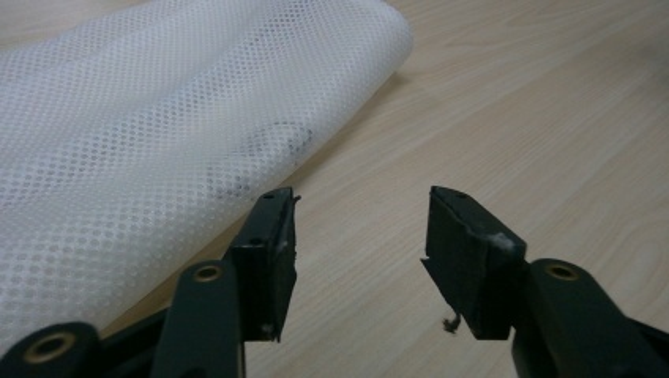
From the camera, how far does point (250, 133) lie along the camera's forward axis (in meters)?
0.186

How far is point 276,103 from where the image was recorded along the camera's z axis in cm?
20.3

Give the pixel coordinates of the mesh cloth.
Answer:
[158, 125]

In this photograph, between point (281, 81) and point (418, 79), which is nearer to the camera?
point (281, 81)

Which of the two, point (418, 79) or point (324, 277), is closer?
point (324, 277)

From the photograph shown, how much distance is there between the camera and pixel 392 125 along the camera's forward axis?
0.232 meters

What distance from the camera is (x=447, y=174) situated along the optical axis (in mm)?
211

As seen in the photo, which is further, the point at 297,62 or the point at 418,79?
the point at 418,79

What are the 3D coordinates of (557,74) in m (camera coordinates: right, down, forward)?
(0.195, -0.100, 0.296)

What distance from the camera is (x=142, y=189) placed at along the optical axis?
0.499 feet

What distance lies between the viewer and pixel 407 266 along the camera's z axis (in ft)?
0.560

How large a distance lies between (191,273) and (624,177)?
0.912ft

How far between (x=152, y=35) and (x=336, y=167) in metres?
0.183

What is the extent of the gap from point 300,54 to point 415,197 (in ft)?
0.397

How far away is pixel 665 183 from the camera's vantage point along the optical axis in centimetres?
23.0

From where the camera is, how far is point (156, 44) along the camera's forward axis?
25.2 centimetres

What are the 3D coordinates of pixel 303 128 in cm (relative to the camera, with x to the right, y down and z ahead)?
(-1.7, -3.4, 18.9)

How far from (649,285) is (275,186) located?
0.673 ft
